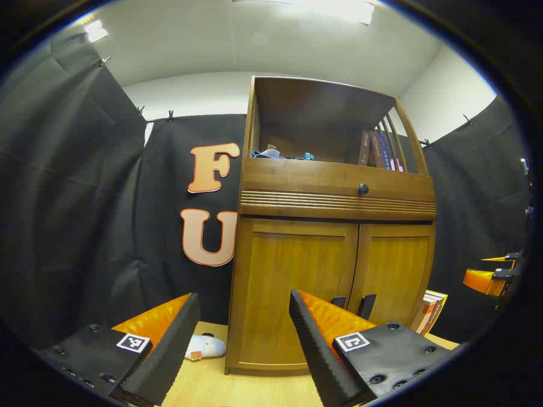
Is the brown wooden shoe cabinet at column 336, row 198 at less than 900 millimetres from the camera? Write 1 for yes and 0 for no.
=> 1
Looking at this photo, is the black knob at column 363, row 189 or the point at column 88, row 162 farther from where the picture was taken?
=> point at column 88, row 162
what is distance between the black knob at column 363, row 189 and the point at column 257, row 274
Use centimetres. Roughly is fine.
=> 32
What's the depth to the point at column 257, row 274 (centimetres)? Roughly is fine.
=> 40
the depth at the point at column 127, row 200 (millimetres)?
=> 774
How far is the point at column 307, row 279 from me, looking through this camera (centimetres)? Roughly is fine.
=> 40
